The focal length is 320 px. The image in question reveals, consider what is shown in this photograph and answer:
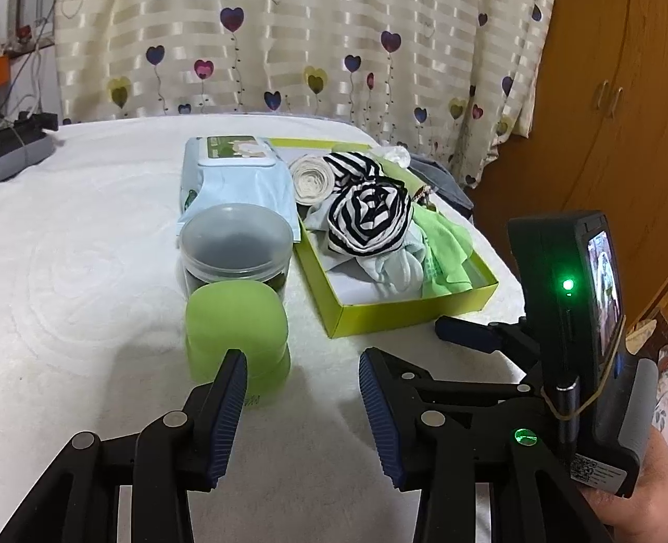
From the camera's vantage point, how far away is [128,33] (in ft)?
1.392

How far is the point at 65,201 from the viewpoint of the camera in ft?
0.850

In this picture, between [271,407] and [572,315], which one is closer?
[572,315]

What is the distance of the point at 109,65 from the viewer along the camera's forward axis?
45.0cm

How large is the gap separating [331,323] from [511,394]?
12.5cm

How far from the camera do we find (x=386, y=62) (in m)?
0.765

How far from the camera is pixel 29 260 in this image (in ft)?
0.626

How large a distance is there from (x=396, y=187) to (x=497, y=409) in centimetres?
18.0

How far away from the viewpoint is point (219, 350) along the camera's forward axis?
12.8 centimetres

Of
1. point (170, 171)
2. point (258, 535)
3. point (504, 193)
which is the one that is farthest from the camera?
point (504, 193)

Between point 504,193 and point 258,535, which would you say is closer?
point 258,535

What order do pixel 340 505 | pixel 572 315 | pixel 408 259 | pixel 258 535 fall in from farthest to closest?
pixel 408 259, pixel 340 505, pixel 258 535, pixel 572 315

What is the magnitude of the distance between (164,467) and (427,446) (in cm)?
6.3

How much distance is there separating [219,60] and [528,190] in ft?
3.192

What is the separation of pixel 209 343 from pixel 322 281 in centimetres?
10.2

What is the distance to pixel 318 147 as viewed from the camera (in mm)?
462

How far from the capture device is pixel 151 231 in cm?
25.6

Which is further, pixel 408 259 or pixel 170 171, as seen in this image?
pixel 170 171

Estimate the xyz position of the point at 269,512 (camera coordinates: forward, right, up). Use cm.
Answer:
(12.6, -2.9, -12.1)

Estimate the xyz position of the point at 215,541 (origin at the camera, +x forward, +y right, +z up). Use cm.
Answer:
(10.6, -5.3, -13.1)

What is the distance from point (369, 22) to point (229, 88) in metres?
0.400

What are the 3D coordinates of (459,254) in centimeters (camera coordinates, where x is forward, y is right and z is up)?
(25.9, 10.8, 1.4)

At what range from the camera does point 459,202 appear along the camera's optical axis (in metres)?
0.722
